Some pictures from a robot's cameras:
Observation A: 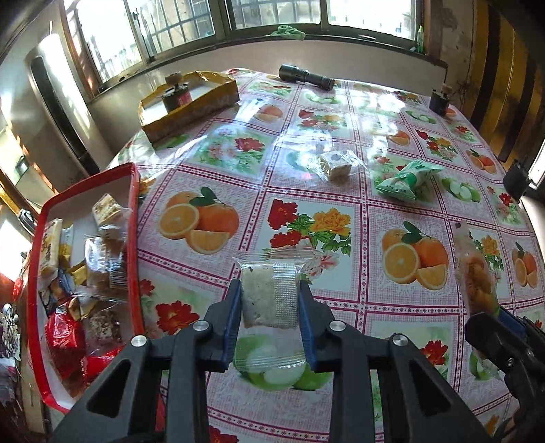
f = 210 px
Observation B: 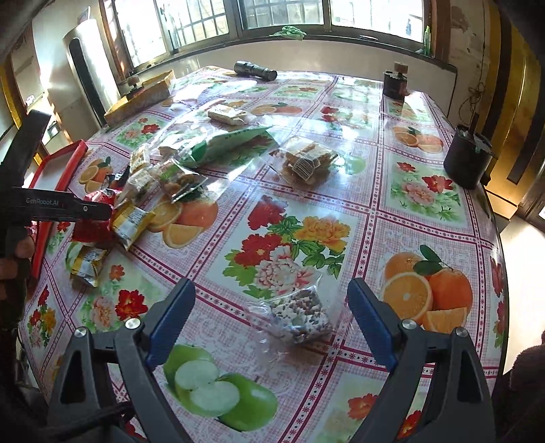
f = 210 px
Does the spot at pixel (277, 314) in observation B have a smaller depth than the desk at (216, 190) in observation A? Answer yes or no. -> yes
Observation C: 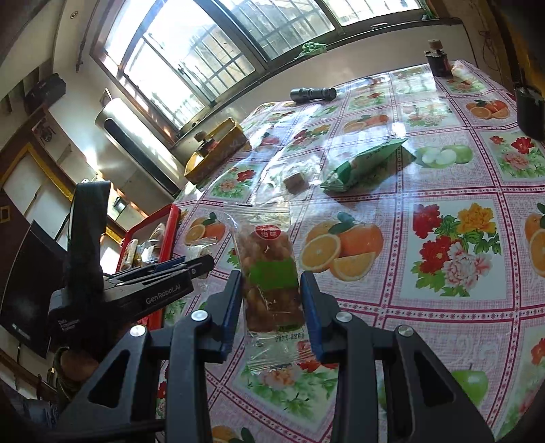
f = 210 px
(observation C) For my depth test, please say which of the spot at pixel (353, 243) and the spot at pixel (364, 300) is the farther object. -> spot at pixel (353, 243)
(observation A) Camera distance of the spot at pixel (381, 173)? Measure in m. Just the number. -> 0.256
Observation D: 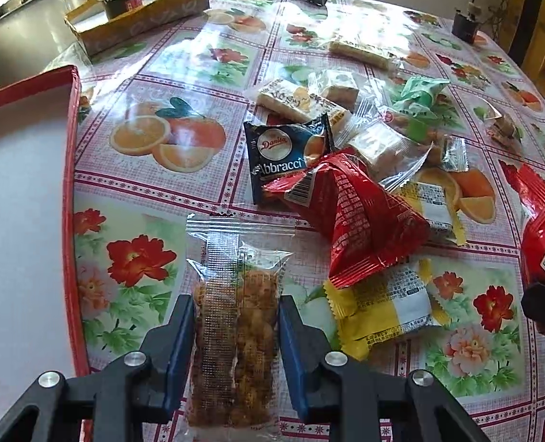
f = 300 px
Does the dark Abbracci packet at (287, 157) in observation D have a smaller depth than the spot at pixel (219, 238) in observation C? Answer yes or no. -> yes
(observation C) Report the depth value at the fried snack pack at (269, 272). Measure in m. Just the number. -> 0.103
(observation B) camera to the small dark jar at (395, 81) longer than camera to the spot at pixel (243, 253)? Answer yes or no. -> yes
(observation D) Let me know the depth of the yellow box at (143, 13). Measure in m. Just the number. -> 0.269
